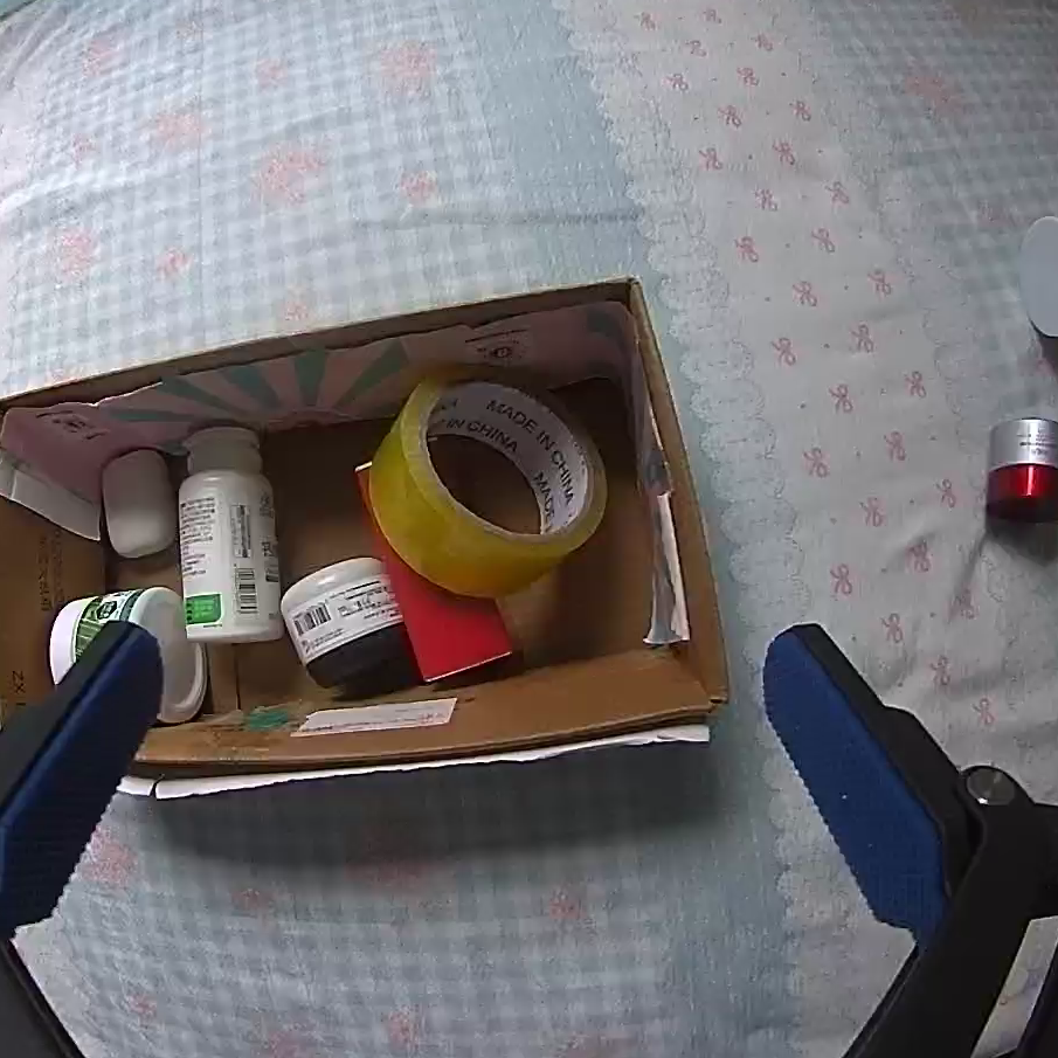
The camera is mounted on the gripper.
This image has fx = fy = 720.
the tape roll at (x=458, y=548) width (real): 0.089 m.
the white lid at (x=212, y=448) vs the tape roll at (x=458, y=548) closest: The tape roll.
the cardboard box at (x=621, y=633) depth (from camera): 0.323 m.
